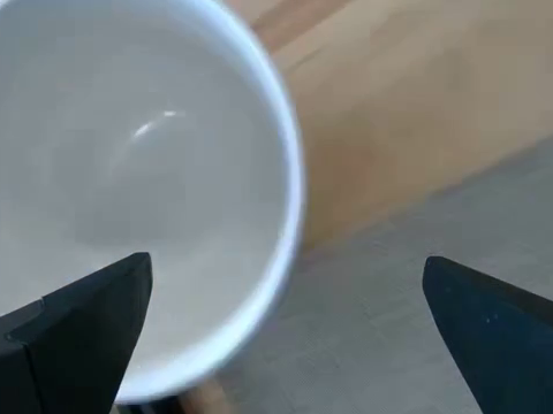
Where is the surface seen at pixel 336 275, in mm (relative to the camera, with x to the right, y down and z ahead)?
(32, 37, 200)

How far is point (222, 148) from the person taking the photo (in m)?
0.21

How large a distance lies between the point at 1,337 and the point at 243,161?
0.16m

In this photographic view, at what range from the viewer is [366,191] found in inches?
7.70

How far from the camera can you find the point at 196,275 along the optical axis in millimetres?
209

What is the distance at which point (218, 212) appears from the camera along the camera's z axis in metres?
0.21

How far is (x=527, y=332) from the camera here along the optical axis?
0.07 m

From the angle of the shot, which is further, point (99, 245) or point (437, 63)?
point (99, 245)

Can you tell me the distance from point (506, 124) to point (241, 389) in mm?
197

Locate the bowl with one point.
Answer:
[99,185]

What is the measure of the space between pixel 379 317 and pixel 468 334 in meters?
0.11

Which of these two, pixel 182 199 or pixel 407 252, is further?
pixel 182 199

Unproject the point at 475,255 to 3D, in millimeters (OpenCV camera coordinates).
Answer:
(97, 24, 186)

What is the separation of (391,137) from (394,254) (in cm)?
6.0

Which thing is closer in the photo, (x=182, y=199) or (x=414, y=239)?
(x=414, y=239)

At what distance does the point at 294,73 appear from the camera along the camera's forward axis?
0.662 feet

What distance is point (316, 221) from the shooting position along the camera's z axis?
201mm

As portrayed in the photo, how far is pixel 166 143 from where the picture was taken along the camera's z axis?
0.22 meters
